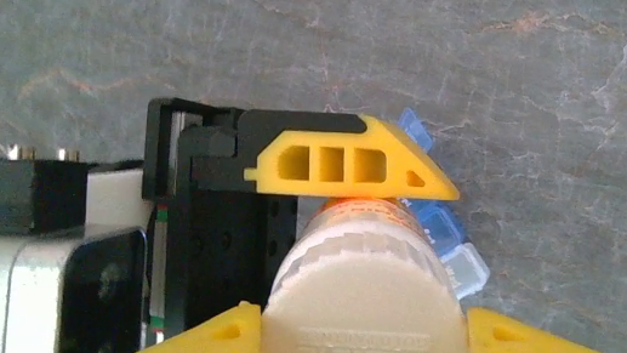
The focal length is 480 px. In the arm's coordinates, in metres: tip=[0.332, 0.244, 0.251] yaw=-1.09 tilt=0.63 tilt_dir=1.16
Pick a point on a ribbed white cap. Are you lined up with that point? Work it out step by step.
Ribbed white cap: pixel (364, 348)
Spot straight below the gripper: (373, 334)
Gap right in the image ≈ 0.002 m
Gap up in the image ≈ 0.000 m
Image right, in the arm's axes = (cos(yaw), sin(yaw)) = (cos(-1.09), sin(-1.09)) = (0.462, -0.887)
Image up, in the arm's axes = (-sin(yaw), cos(yaw)) = (0.887, 0.462)
Move = gap right × image right + gap up × image up = 0.002 × (0.462, -0.887) + 0.000 × (0.887, 0.462) = (0.001, -0.002) m
Target = tip + move = (0.332, 0.244) + (0.001, -0.002) = (0.333, 0.242) m
Length of the move = √(0.001² + (-0.002)²) = 0.002 m
Lined up (within 0.02 m)? 0.002 < 0.02, so yes
